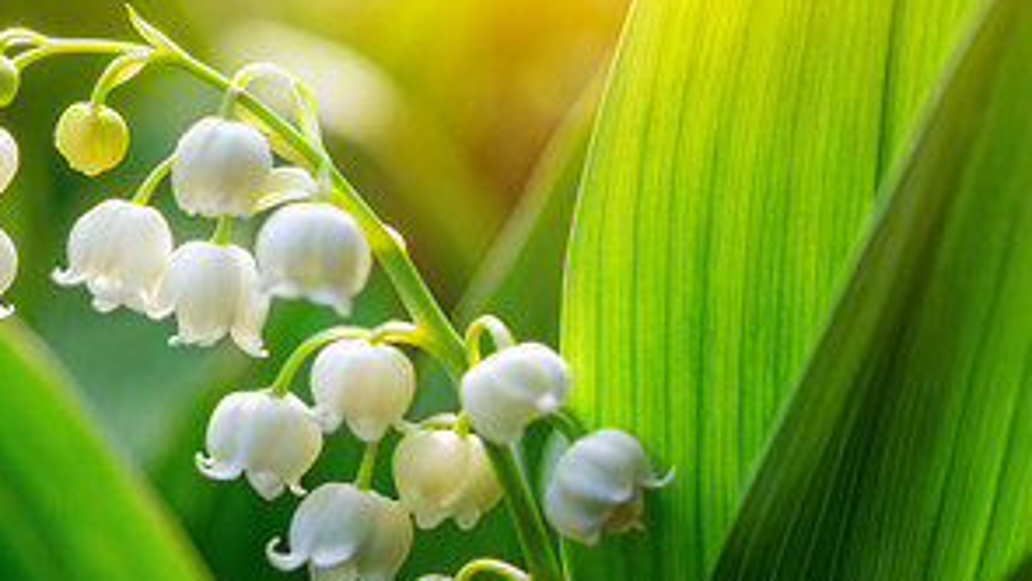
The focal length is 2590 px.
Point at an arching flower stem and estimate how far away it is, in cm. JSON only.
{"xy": [334, 337], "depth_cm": 14.5}
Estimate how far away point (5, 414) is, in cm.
19.0
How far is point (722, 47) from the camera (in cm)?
14.8
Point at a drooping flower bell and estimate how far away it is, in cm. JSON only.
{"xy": [348, 540], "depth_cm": 14.3}
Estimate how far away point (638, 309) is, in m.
0.152
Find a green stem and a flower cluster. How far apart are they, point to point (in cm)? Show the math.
Green stem: pixel (365, 218), depth ~ 14.2 cm
Flower cluster: pixel (239, 309), depth ~ 14.1 cm
Offset in the image plane ~ 0.9 cm
Depth offset = 14.2 - 14.1 = 0.1 cm
Distance = sqrt(offset in the image plane**2 + depth offset**2) = sqrt(0.9**2 + 0.1**2) = 0.9 cm
